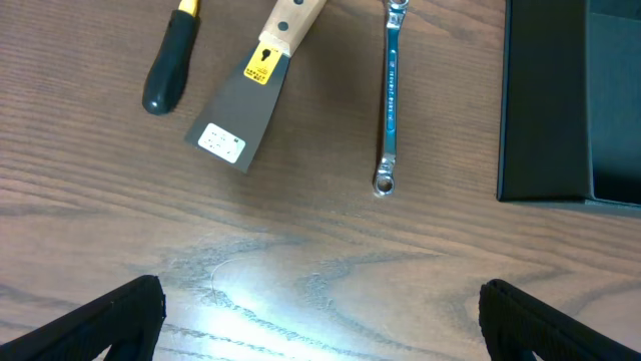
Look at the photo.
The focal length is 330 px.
Q: If this image were mirrored left-to-right, would the wrench at pixel (386, 185) then be to the left or right of the putty knife at pixel (225, 133)?
[A] left [B] right
A: A
Q: If the photo is flipped horizontally, on which side of the putty knife at pixel (225, 133) would the wrench at pixel (386, 185) appear: right or left?
[A] right [B] left
A: B
